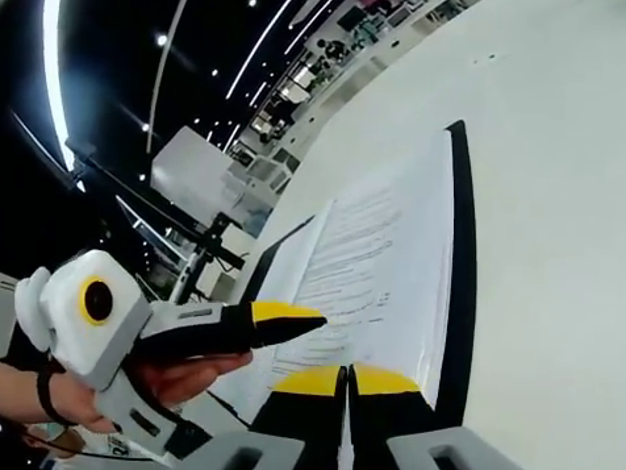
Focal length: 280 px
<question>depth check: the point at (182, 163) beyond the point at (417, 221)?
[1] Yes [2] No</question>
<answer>1</answer>
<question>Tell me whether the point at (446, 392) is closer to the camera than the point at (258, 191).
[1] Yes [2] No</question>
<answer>1</answer>
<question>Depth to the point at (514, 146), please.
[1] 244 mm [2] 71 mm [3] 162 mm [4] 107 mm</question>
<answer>3</answer>
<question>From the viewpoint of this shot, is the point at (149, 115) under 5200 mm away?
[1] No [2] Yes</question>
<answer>2</answer>
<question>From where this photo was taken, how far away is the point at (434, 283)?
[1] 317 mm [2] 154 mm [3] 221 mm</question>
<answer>2</answer>
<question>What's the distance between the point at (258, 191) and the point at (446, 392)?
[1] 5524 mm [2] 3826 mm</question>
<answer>2</answer>
